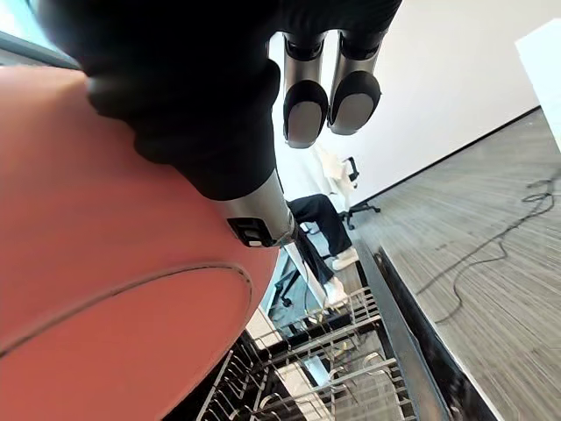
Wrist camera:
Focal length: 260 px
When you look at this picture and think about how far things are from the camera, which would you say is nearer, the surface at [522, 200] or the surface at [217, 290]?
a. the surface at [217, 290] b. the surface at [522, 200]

a

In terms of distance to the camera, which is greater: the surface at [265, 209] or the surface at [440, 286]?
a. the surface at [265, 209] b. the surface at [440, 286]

b

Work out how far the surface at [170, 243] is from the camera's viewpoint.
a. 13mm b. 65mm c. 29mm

b

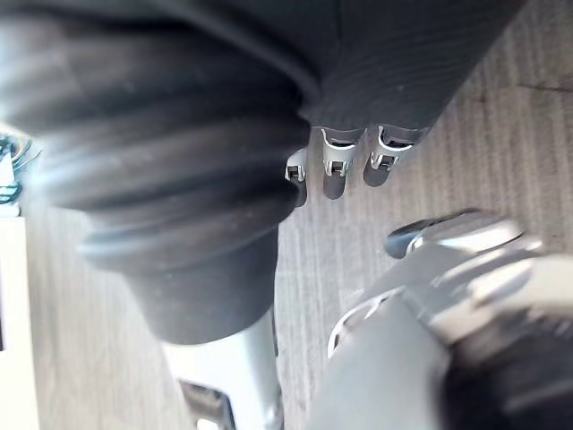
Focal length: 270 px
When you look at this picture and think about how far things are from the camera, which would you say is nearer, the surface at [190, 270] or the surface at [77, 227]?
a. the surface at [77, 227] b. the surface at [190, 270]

b

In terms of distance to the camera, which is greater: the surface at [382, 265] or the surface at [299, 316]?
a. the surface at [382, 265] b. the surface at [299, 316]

b

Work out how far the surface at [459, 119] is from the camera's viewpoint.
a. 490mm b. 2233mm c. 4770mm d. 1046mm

a

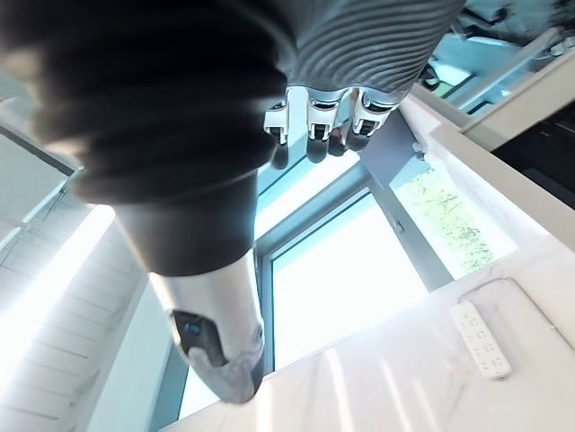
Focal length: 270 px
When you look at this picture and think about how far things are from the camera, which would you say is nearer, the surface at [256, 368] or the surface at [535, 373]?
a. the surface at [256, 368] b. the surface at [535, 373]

a

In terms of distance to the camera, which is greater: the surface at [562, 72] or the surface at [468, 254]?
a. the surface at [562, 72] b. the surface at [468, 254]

b

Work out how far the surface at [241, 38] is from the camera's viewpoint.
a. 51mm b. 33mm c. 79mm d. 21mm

a

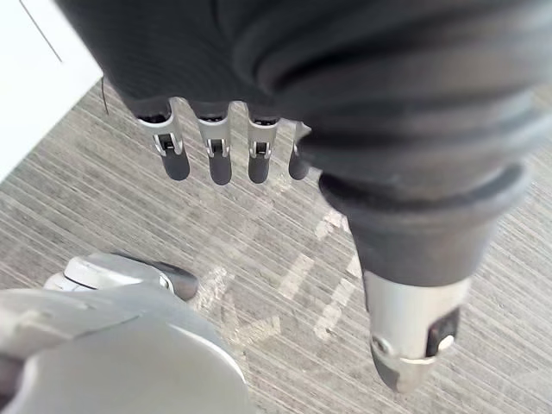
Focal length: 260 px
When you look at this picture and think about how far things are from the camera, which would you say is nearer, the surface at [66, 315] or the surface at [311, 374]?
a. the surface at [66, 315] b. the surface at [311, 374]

a

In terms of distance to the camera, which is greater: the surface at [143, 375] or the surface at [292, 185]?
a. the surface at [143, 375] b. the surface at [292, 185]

b

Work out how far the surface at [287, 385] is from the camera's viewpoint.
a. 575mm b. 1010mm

a

